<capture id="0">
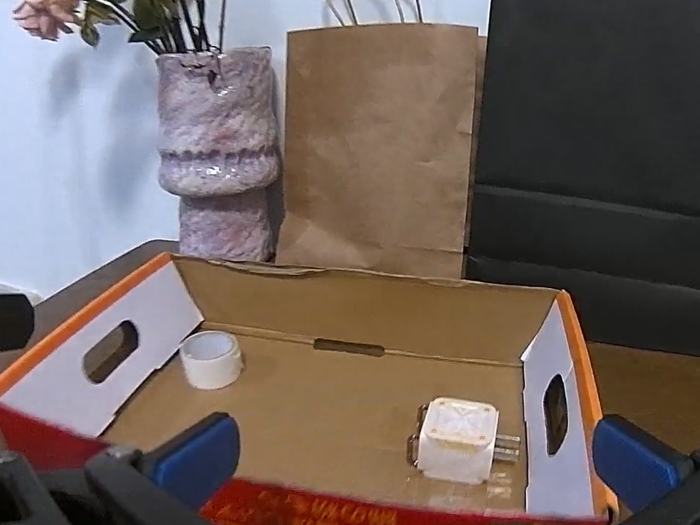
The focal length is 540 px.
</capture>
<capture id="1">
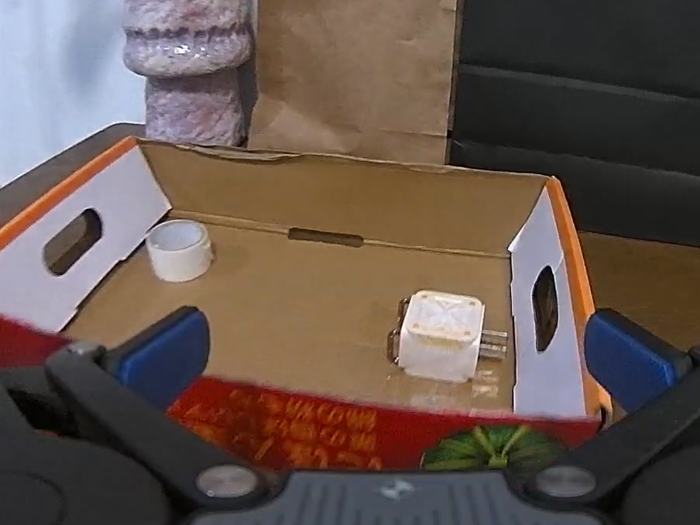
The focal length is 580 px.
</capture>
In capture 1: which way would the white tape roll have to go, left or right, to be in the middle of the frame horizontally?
right

